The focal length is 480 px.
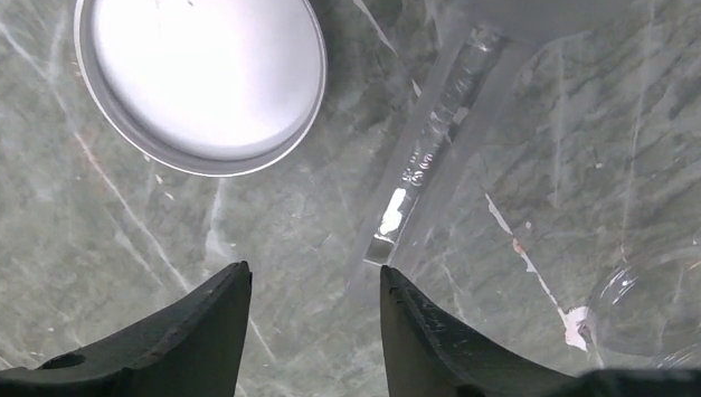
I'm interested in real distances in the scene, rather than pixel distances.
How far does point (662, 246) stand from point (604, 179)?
49mm

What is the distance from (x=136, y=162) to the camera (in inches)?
7.76

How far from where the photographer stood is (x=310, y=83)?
17.5 centimetres

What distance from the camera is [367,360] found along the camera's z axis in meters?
0.259

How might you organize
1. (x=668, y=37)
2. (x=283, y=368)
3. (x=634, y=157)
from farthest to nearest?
1. (x=283, y=368)
2. (x=634, y=157)
3. (x=668, y=37)

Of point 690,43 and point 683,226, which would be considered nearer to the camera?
point 690,43

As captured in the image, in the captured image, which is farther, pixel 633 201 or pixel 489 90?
pixel 633 201

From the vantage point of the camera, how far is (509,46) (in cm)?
17.1

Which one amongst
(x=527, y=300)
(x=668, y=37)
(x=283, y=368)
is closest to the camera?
(x=668, y=37)

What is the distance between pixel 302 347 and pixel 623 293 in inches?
6.32

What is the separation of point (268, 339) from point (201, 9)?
16.4cm

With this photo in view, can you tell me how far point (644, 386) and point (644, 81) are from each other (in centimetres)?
17.5

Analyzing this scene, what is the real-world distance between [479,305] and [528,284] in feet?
0.083

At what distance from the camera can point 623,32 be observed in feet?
0.553

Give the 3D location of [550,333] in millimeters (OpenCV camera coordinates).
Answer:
(102, 69, 245)

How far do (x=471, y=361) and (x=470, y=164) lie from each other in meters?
0.129

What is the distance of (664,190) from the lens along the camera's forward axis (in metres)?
0.201

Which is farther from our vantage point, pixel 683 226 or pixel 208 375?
pixel 683 226

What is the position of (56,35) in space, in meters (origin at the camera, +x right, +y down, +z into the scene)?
(-0.106, -0.058, 0.171)

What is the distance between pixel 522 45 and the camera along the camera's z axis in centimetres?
17.1

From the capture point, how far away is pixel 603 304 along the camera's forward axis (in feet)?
0.768

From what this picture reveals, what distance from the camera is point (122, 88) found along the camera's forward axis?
17.8 centimetres

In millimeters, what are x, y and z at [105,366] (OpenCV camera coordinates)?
(-36, 25, 69)
